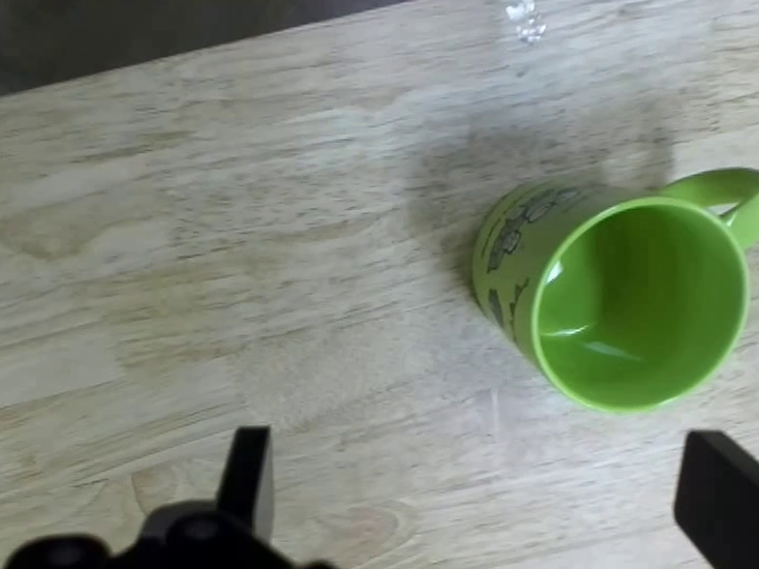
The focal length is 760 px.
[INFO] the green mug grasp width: 4.2in
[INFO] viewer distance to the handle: 12.2in
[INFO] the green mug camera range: 14.6in
